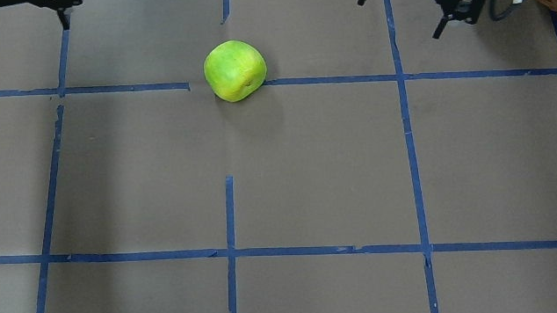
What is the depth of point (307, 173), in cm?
82.5
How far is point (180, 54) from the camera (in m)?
0.907
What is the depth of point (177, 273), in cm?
77.6
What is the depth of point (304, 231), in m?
0.793
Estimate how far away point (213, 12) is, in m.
0.937
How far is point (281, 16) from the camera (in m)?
0.925
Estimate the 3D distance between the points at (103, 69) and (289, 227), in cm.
35.3
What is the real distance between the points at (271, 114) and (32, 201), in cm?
34.9
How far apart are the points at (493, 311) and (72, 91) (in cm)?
62.6
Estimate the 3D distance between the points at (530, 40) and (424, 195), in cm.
29.0
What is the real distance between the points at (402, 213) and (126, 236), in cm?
36.0
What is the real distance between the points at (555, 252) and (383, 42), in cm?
35.2
